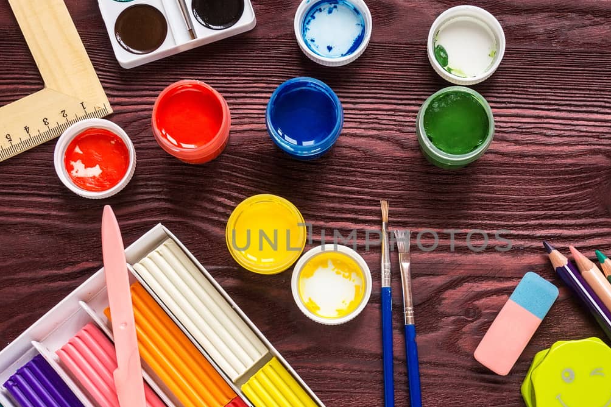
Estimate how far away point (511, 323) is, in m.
0.706
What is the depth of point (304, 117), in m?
0.711
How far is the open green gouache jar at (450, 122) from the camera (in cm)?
70.9
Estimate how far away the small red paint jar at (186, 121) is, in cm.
70.6
